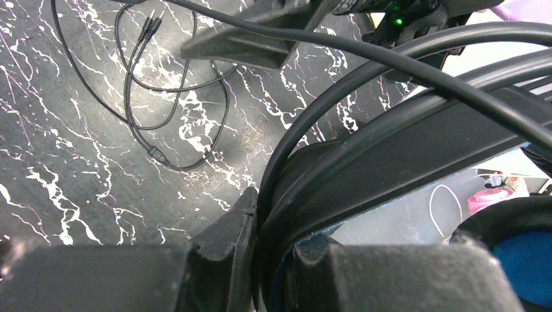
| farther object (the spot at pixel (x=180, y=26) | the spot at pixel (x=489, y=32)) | The spot at pixel (x=180, y=26). |
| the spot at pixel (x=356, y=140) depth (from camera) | 8.0 cm. |
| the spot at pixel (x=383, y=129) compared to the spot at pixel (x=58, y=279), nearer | The spot at pixel (x=58, y=279). |
